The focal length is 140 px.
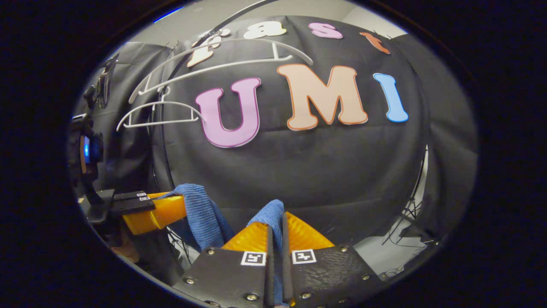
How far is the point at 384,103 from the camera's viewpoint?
0.422 metres

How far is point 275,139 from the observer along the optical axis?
1.605 ft

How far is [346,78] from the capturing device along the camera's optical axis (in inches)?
16.65

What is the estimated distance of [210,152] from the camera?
0.520 m

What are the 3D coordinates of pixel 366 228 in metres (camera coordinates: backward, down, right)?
(-0.539, 0.451, 0.516)

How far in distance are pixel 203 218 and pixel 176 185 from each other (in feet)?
1.868

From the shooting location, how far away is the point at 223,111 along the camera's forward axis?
0.494m

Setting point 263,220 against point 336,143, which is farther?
point 336,143

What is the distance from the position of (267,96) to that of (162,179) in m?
0.645

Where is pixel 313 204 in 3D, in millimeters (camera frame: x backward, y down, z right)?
(-516, 220, 162)

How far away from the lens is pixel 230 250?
6.6 centimetres

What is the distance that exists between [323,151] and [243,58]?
578 mm

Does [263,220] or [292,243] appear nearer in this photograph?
[292,243]

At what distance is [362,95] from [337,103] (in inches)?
5.61

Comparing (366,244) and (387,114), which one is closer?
(387,114)

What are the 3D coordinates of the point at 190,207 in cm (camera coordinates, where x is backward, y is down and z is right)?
(-14.3, 7.4, -10.9)

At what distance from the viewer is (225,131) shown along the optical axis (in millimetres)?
505

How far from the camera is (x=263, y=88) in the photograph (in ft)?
1.521

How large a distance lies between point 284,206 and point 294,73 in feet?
1.964

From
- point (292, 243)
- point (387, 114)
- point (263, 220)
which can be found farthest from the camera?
point (387, 114)

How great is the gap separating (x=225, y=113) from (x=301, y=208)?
1.744 feet

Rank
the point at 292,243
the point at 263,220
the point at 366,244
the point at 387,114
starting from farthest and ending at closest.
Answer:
the point at 366,244 → the point at 387,114 → the point at 263,220 → the point at 292,243

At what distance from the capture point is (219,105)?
1.611ft
